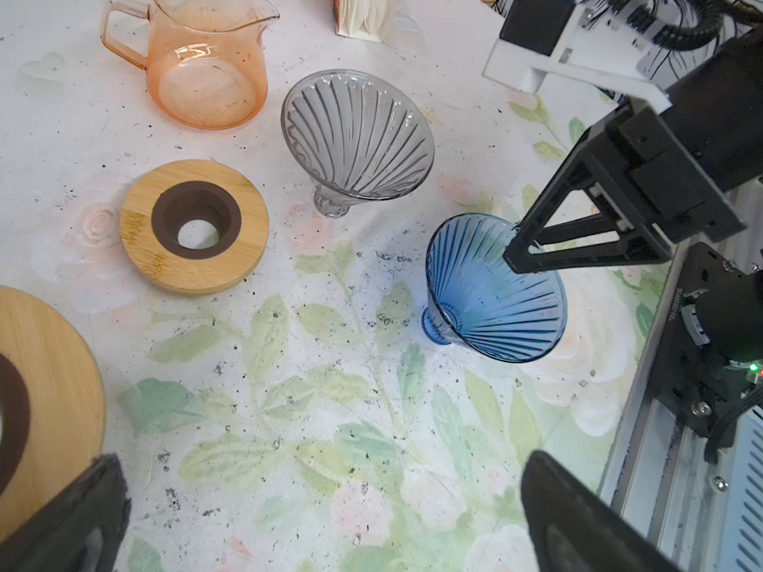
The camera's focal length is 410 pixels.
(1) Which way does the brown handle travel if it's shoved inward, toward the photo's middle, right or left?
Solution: right
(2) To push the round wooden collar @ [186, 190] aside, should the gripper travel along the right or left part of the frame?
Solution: left
